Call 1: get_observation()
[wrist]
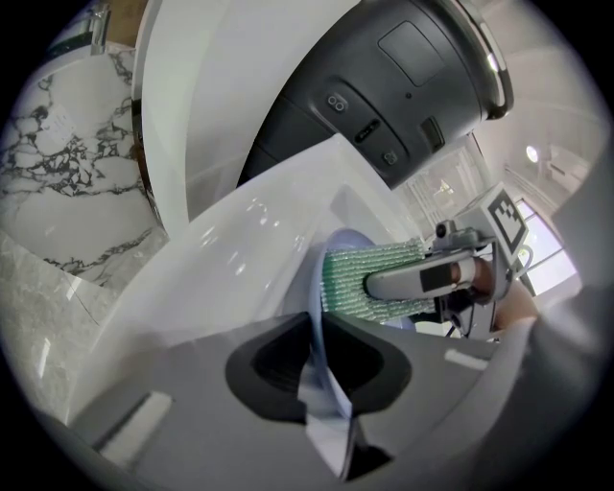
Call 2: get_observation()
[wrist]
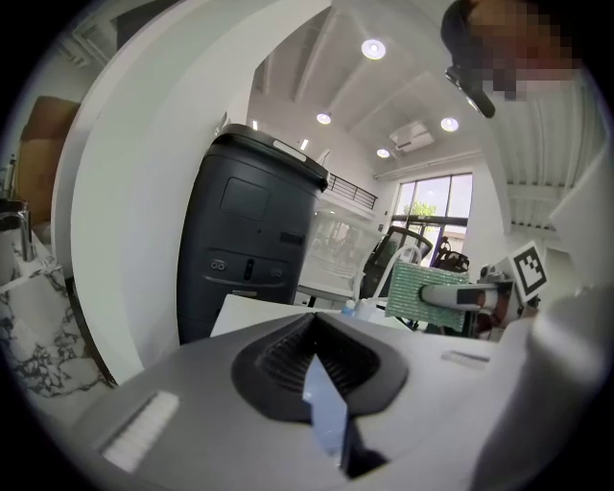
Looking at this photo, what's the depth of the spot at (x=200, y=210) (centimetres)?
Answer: 40.7 centimetres.
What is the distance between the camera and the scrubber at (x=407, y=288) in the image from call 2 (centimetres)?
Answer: 17.9 centimetres.
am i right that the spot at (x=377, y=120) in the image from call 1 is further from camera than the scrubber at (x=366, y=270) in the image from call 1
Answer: Yes.
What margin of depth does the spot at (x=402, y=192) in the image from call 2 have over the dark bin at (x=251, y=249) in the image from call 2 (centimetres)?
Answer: 508.9 centimetres.
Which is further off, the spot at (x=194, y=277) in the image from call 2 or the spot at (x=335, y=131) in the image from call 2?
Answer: The spot at (x=335, y=131) in the image from call 2.
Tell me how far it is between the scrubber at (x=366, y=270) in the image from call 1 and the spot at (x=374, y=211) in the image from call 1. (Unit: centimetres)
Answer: 17.3 centimetres.
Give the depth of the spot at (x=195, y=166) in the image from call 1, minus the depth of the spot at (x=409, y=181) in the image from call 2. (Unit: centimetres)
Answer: -496.7 centimetres.
